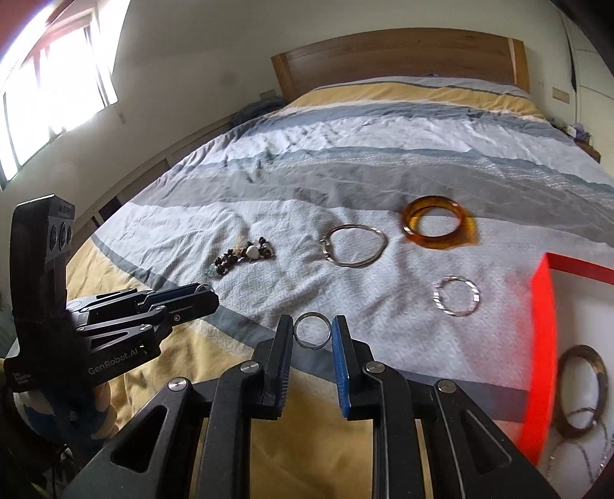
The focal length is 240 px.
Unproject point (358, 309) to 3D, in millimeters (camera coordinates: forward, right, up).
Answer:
(187, 37, -39)

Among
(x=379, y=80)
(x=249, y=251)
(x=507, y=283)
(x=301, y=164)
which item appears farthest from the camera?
(x=379, y=80)

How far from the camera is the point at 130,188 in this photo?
1.129 m

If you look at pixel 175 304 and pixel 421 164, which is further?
pixel 421 164

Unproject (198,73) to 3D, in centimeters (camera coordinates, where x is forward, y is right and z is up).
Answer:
(124.9, -89.6, 147.9)

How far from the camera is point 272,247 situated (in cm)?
27.2

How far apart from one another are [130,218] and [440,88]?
1.449 metres

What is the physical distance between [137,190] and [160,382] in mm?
1532

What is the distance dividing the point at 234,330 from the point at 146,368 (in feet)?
0.361

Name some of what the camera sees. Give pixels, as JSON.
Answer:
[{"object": "plain silver band", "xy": [313, 329]}, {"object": "dark bangle", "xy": [583, 388]}]

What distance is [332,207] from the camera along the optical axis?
0.304 metres

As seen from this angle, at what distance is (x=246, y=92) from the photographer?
167.7 cm

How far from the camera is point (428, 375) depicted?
130 millimetres

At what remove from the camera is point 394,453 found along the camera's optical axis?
41mm

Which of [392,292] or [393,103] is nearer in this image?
[392,292]

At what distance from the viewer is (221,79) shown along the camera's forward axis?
1438mm

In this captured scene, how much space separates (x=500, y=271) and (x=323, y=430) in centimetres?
19.3

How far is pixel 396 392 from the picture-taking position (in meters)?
0.064
